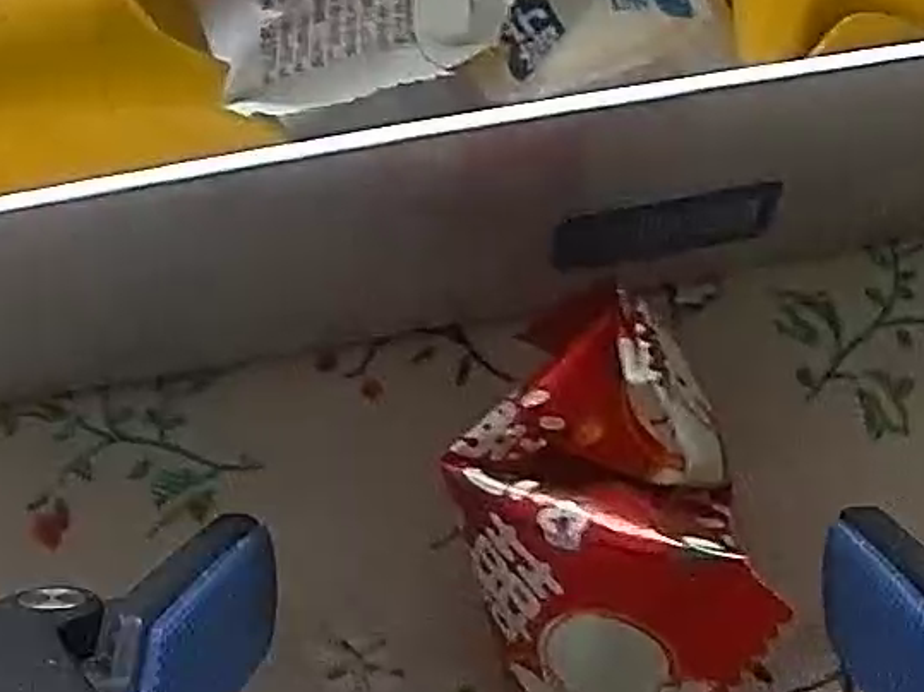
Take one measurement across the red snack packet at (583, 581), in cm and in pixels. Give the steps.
True size ≈ 3.2 cm
Endpoints: (489, 619), (734, 522)
Apparent size = sqrt((734 - 489)^2 + (619 - 522)^2) = 264 px
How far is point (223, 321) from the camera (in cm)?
17.3
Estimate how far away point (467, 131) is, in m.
0.152
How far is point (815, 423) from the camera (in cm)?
17.9
